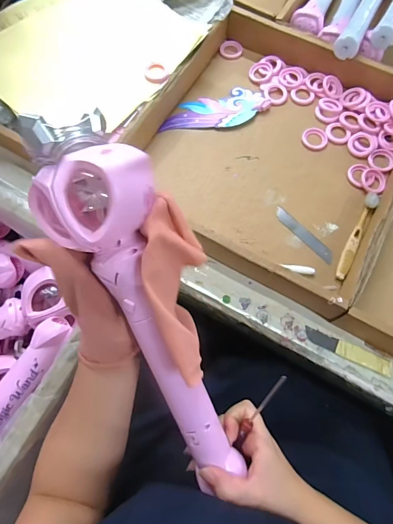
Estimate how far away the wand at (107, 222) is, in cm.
30.5
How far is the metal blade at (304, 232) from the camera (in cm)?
49.4
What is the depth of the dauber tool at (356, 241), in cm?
48.4
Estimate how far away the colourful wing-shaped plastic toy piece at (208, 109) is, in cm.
56.0
